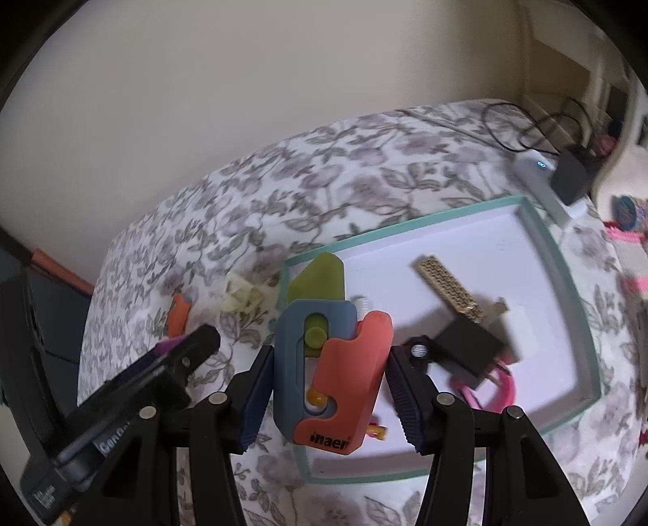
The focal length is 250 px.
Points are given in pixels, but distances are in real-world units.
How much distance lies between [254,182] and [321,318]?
1.273ft

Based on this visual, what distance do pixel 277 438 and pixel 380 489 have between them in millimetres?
121

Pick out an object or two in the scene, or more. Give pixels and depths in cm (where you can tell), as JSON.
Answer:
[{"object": "pink cable", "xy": [506, 390]}, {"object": "blue light", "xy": [540, 164]}, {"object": "black block", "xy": [472, 344], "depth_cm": 16.4}, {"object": "gold patterned strip", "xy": [447, 289], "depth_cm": 21.2}, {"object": "black adapter", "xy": [571, 178]}]

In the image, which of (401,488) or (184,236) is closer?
(401,488)

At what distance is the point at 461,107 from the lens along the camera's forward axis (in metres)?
0.327

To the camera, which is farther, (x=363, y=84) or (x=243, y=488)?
(x=363, y=84)

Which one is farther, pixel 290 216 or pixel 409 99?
pixel 409 99

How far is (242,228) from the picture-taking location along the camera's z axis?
0.359 metres

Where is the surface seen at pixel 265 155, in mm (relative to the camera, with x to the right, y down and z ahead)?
(-126, -259, 441)

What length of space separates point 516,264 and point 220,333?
0.367 meters

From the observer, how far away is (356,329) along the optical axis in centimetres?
10.9

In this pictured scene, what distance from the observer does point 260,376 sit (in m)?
0.089

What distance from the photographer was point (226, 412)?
0.068m

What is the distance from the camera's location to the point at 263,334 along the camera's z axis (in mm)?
283

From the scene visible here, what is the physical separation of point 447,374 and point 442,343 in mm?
45

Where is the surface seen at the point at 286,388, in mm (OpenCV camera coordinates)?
(-18, 44, 98)

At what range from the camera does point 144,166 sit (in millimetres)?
472

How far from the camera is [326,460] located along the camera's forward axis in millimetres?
201
